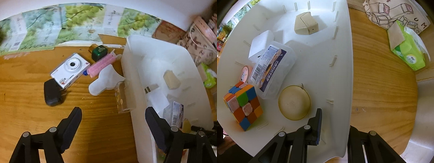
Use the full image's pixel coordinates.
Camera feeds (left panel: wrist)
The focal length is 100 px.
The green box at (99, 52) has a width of 4.0 centimeters.
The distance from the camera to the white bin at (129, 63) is 21.8 centimeters.
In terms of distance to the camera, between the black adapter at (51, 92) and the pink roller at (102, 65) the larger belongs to the pink roller.
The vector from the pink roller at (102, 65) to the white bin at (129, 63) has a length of 7.1 centimeters.
